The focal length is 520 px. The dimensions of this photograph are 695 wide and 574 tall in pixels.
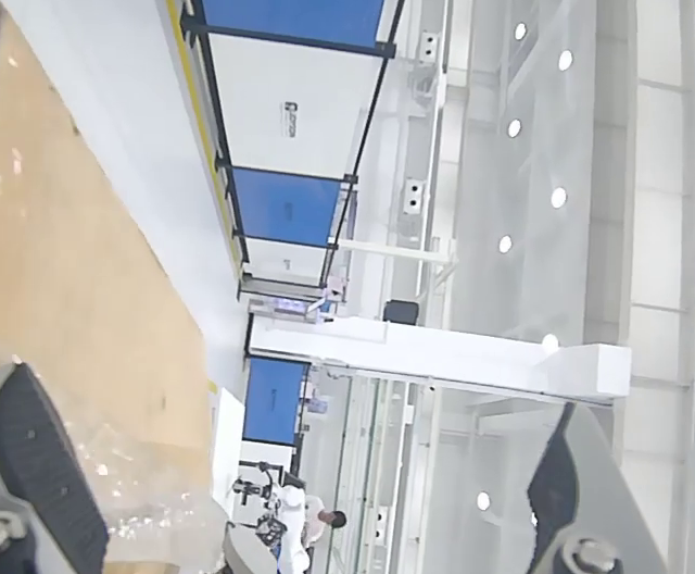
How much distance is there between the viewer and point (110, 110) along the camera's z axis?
2125 mm

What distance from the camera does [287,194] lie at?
172.48 inches

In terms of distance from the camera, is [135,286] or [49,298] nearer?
[49,298]

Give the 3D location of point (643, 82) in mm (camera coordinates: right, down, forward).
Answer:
(2646, -1824, 5151)

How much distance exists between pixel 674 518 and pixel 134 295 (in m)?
5.403

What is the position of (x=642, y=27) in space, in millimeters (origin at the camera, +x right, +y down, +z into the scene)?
(2674, -2349, 5263)

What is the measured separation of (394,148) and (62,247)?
6.791 m

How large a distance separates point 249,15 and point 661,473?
466.8 centimetres

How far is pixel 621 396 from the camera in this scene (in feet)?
15.239

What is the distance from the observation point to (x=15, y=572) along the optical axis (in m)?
0.061

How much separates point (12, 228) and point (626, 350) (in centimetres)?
525.3

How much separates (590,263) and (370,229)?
7.972 ft

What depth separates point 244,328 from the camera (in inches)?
248.88

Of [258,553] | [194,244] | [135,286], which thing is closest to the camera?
[135,286]

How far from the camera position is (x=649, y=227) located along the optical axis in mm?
4907

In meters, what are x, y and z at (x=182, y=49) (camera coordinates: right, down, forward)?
(-0.903, -1.294, 2.987)

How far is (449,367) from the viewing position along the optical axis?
5681 mm

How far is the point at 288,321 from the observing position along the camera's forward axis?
6.214m

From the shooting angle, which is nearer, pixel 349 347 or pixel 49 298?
pixel 49 298

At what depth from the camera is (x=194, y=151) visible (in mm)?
3462

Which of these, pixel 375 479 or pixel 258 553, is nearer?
pixel 258 553

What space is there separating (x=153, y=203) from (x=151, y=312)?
275.4 cm

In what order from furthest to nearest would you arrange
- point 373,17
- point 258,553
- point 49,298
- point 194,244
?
point 194,244
point 373,17
point 258,553
point 49,298
